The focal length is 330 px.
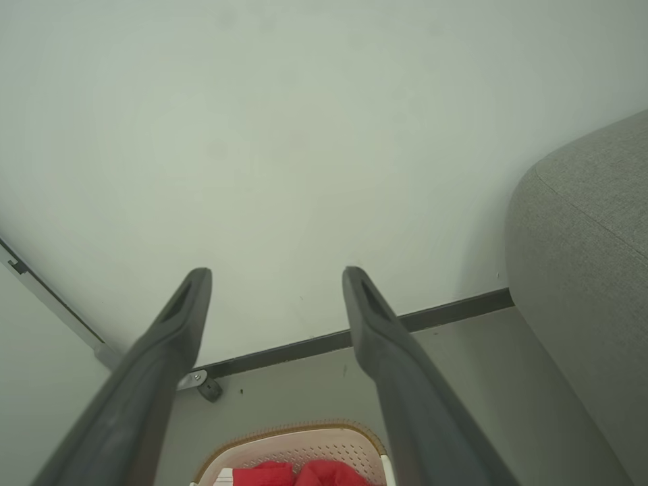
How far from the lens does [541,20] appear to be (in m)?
0.431

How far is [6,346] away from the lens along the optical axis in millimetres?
544

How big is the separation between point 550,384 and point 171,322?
2.059 ft

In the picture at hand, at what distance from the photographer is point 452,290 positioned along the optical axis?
2.157 feet

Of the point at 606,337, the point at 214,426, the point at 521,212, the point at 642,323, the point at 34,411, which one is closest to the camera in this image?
the point at 642,323

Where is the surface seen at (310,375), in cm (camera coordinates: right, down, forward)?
(-2.8, 29.7, 71.7)

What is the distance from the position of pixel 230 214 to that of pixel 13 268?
0.490 m

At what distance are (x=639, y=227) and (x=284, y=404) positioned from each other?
25.02 inches

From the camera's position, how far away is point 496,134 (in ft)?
1.652

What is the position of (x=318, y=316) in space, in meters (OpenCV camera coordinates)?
(-0.011, 0.157, 0.702)

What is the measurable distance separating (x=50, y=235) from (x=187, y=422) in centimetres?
52.3

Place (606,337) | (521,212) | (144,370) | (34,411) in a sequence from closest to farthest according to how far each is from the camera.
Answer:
1. (144,370)
2. (606,337)
3. (521,212)
4. (34,411)

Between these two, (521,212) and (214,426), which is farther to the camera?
(214,426)

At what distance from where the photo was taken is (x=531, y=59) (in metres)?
0.454

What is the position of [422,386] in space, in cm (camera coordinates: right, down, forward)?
(2.0, 2.9, 6.8)

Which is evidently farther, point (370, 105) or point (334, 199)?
point (334, 199)

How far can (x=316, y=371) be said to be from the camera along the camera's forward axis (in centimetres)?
71.9

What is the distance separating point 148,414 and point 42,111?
645 millimetres

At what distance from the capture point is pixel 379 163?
20.85 inches

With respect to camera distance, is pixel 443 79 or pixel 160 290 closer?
pixel 443 79

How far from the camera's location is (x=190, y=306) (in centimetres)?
8.8

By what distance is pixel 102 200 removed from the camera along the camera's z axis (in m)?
0.569

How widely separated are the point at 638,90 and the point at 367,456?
24.30 inches
